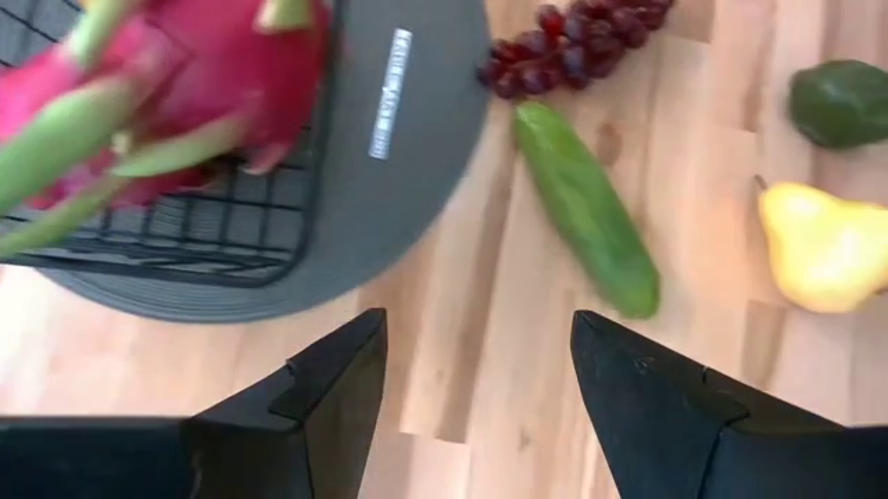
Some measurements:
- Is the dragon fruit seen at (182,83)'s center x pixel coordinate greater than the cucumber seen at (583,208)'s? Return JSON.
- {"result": "no"}
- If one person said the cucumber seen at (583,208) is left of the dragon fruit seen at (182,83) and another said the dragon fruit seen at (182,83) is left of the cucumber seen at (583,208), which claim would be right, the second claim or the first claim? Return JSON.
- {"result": "the second claim"}
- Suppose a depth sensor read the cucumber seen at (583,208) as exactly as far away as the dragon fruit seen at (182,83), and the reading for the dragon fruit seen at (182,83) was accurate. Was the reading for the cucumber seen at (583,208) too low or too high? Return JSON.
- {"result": "too low"}
